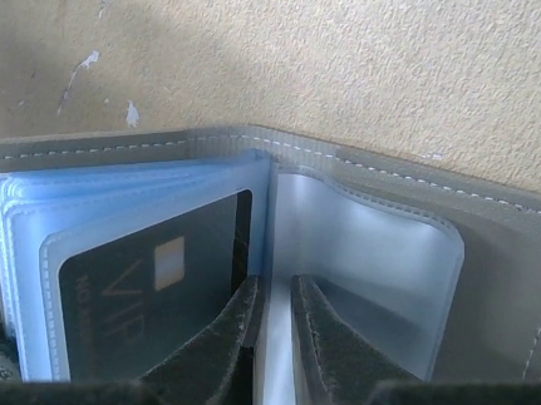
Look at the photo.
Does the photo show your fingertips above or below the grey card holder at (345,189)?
below
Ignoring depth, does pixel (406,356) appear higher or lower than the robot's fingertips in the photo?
lower
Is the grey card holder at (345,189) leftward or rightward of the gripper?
right
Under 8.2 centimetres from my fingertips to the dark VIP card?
yep
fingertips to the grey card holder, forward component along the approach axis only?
approx. 1.0 centimetres
